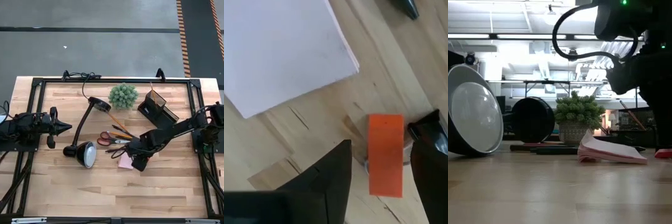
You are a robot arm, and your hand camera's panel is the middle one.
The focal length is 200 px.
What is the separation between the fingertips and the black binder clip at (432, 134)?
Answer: That's about 1.1 in.
